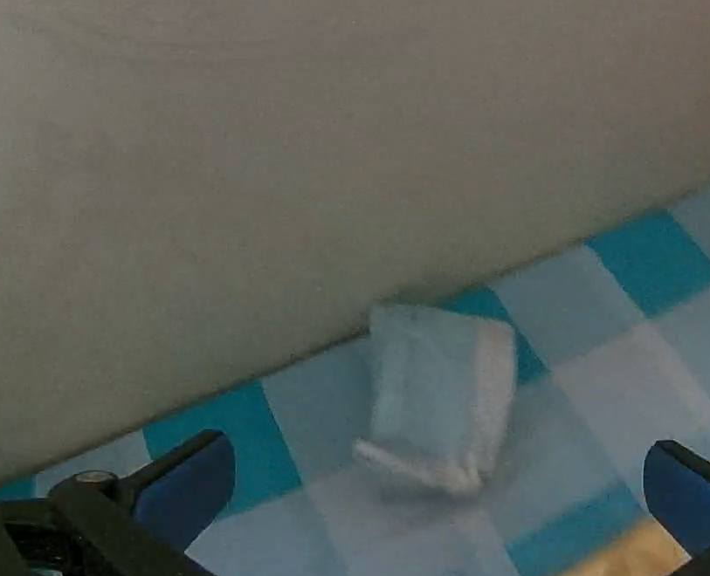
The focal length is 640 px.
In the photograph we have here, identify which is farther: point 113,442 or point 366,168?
point 113,442

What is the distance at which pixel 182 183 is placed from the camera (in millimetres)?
192

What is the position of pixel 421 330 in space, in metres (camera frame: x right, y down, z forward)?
(0.027, 0.017, 0.265)

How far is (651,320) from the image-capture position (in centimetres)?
29.0

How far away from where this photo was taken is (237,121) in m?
0.184

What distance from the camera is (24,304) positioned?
19.8 centimetres

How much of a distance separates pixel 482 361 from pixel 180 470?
0.162 meters

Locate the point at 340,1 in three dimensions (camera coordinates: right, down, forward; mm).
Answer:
(-6, -77, 165)

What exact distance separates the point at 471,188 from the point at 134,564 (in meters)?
0.210

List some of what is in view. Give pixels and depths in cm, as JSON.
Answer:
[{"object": "folded blue mask", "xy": [438, 404], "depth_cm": 23.3}]

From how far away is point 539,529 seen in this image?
23.8cm

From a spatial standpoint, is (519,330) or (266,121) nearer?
(266,121)

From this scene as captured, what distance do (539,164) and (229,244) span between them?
0.131 m

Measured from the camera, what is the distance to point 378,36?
179 millimetres

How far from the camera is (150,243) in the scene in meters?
0.205

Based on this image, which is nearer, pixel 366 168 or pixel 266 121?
pixel 266 121

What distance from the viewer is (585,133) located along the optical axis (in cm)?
25.6

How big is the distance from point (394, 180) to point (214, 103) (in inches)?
3.13
